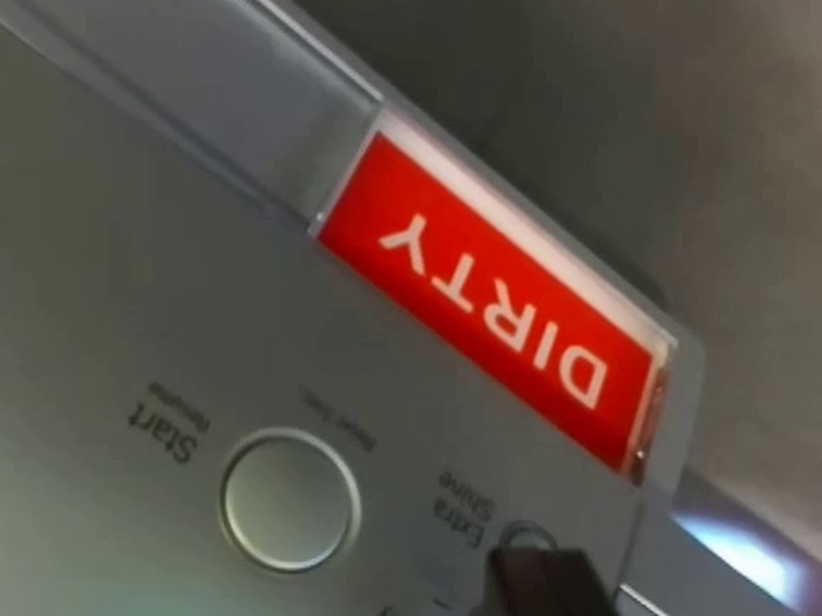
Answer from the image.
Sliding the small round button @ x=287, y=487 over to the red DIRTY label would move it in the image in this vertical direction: up.
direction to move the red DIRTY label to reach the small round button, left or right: left
